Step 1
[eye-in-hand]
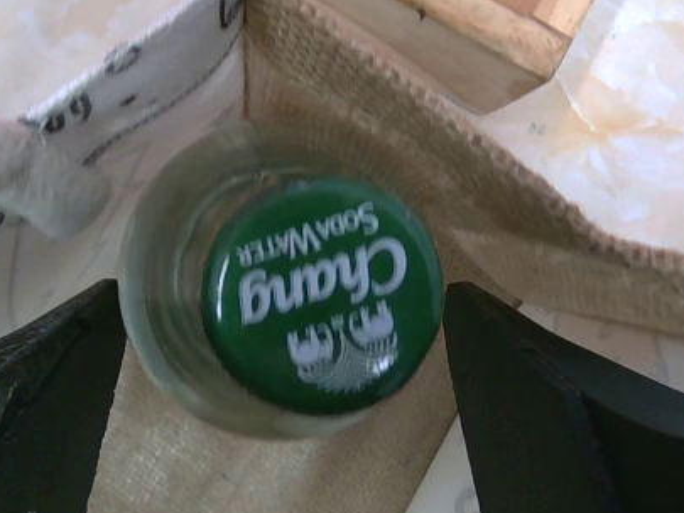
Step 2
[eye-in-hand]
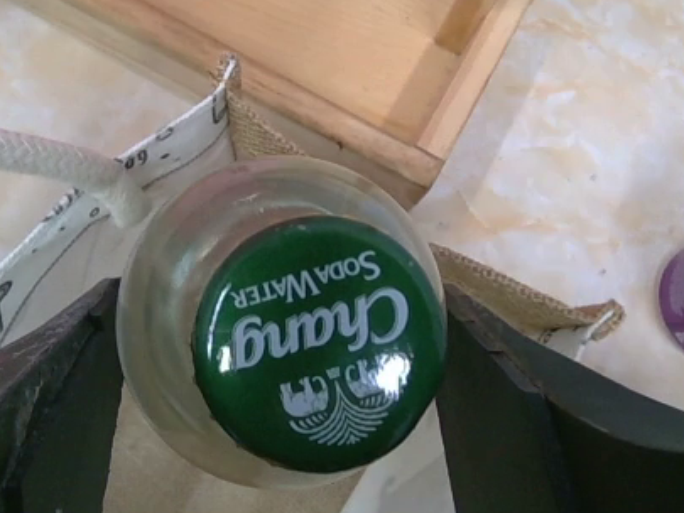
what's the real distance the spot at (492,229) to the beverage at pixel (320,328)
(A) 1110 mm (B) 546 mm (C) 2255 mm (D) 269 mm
(D)
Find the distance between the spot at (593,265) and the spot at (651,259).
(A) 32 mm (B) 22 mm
(A)
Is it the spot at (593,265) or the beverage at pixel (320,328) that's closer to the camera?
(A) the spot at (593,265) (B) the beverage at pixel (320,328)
(B)
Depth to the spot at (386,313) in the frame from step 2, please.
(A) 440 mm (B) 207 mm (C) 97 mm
(C)
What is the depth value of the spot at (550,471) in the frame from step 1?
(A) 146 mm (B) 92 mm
(B)
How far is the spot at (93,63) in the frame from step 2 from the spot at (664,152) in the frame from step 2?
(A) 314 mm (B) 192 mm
(A)
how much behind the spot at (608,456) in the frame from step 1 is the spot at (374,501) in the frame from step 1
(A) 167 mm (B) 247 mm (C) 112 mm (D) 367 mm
(A)
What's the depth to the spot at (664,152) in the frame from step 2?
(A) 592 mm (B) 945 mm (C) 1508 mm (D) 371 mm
(D)
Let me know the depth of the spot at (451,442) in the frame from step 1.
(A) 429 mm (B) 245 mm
(B)
